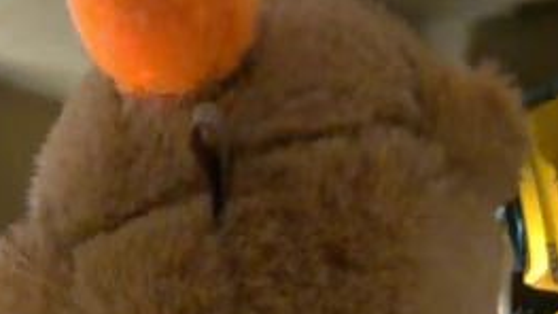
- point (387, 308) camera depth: 73 mm
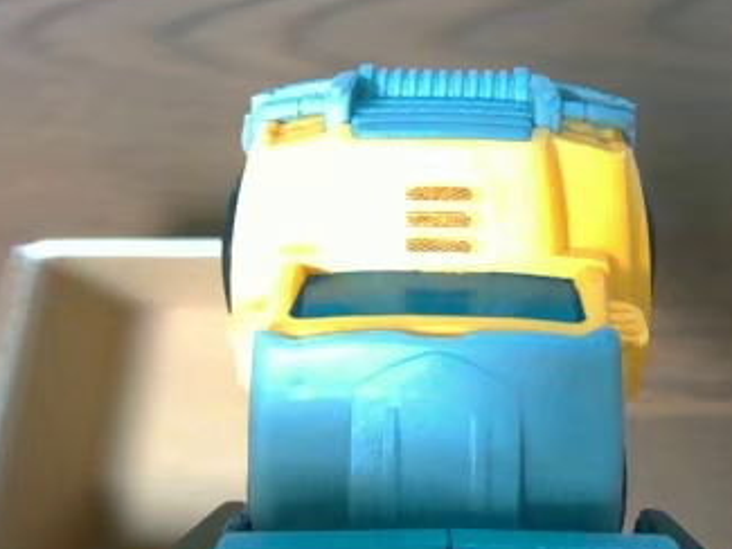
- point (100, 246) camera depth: 364 mm
